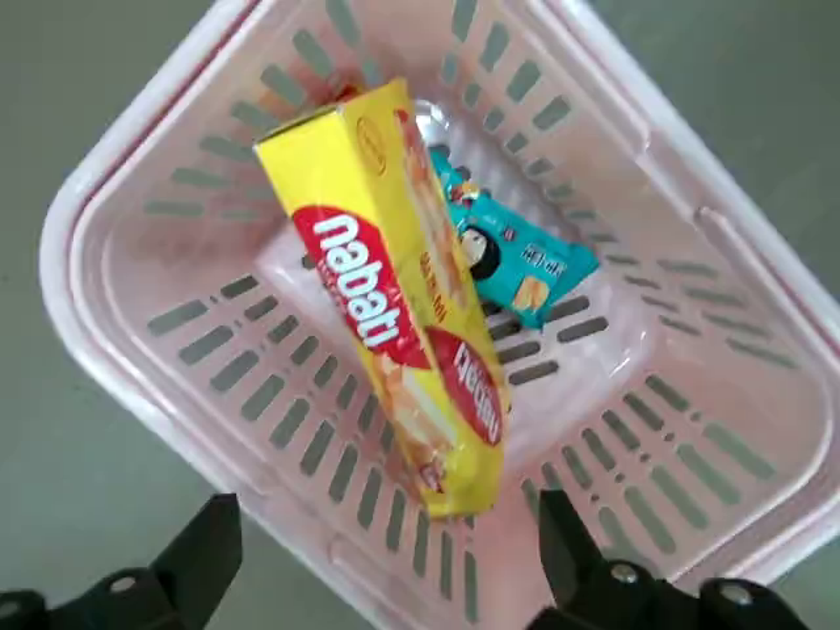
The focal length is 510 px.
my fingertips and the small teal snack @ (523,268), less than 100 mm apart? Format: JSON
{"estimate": false}
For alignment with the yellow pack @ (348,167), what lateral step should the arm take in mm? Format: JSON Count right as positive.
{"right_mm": -17}
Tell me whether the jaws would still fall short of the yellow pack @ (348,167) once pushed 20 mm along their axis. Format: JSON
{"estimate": true}
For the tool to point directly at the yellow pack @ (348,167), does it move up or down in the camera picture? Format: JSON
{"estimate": "up"}
